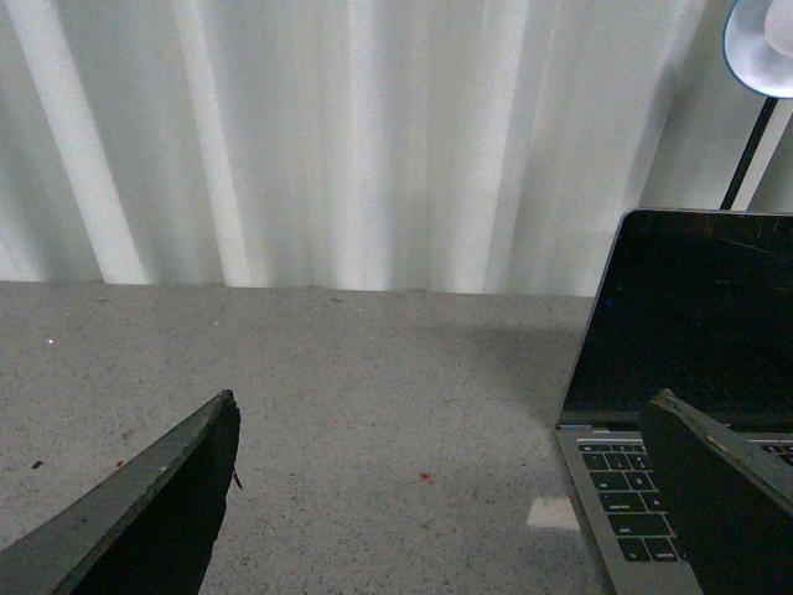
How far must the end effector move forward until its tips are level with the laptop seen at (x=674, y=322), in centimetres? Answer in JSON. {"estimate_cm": 23.1}
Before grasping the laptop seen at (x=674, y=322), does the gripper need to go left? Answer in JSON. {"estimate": false}
